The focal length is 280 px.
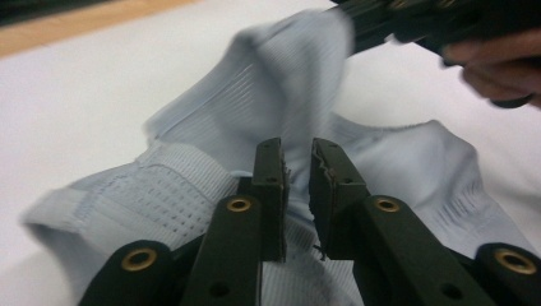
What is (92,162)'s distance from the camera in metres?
0.225

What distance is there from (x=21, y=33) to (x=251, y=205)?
17.37 inches

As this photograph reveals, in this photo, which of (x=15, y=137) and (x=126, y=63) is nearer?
(x=15, y=137)

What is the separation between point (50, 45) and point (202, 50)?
16.6 cm

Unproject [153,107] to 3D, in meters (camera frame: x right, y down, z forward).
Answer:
(-0.115, -0.045, 0.271)

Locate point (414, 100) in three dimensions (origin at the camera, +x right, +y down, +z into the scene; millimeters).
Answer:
(176, -65, 337)

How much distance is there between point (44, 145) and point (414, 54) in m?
0.461

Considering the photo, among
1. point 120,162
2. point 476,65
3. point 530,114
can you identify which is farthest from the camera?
point 530,114

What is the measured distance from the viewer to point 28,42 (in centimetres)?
33.6

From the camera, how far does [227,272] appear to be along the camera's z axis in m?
0.050

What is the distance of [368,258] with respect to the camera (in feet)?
0.209

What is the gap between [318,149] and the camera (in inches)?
3.92

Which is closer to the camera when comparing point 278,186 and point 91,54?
point 278,186

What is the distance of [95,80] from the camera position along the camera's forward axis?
28.3cm

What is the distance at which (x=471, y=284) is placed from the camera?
4.6 centimetres

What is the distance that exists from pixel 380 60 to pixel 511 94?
0.227 m

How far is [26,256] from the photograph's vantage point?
0.581 feet
